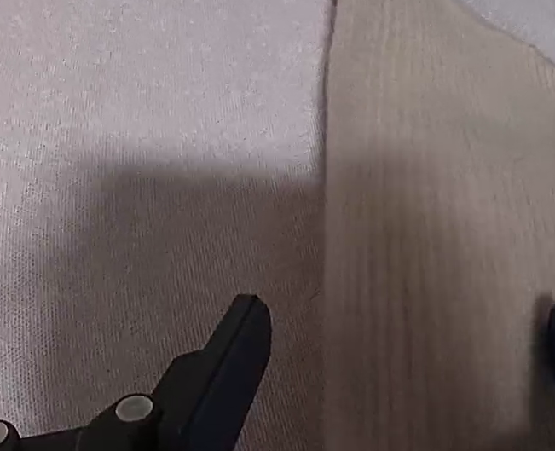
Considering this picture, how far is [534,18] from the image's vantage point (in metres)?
0.317

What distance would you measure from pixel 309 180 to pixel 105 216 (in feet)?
0.247

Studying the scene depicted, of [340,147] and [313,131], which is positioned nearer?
[340,147]

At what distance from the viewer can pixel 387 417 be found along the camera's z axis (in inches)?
4.85

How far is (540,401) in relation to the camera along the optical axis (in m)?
0.118

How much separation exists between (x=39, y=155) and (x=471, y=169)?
147 millimetres

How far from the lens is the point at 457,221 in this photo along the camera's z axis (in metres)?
0.149

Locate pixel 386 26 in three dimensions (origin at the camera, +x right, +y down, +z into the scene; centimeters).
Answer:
(4.2, -8.0, 19.5)

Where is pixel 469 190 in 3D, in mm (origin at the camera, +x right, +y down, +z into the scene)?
(60, -11, 158)

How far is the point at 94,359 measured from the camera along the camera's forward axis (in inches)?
5.58

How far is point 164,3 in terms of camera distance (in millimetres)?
219

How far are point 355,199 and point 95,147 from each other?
0.301 ft

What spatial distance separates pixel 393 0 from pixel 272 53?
0.189 ft

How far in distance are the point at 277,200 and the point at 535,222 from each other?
3.50 inches

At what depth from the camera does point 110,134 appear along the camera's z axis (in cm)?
17.9

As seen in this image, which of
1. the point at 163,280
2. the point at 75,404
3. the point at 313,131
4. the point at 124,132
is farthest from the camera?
the point at 313,131

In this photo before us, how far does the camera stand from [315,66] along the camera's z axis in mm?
225

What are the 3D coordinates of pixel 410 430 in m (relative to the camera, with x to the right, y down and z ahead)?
(0.030, 0.051, 0.119)

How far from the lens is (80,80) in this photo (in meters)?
0.187

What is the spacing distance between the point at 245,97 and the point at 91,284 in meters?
0.097

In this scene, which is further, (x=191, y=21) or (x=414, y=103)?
(x=191, y=21)

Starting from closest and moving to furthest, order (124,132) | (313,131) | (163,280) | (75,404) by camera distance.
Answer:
(75,404), (163,280), (124,132), (313,131)

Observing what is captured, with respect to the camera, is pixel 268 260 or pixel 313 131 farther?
pixel 313 131
